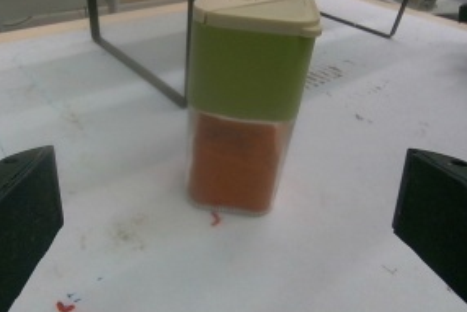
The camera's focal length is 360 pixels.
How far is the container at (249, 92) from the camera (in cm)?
18.5
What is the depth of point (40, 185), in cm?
8.2
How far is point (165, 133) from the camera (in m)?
0.30
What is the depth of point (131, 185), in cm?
24.5
